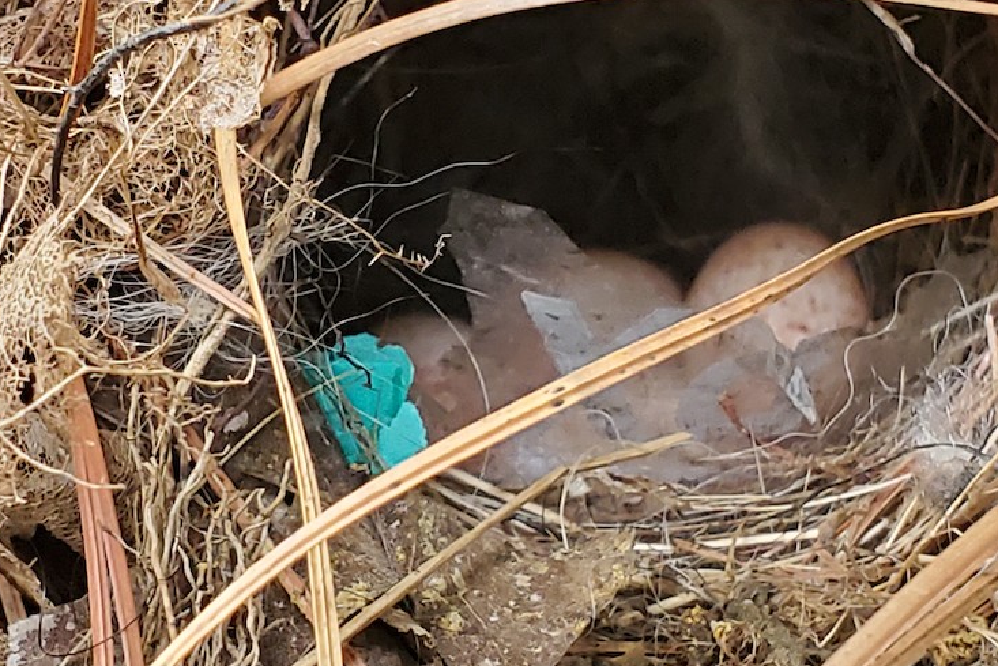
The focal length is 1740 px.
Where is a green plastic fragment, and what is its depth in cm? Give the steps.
Location: (366, 399)
Opposite edges: (341, 341), (396, 463)
Apparent size = √((396 − 341)² + (463 − 341)²) = 134 px
Physical size ≈ 1.0 cm
Depth = focal length × physical size / apparent size = 1740 × 1.0 / 134 = 13.0 cm
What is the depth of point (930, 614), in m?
0.10
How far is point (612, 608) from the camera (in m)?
0.12
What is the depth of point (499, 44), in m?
0.16
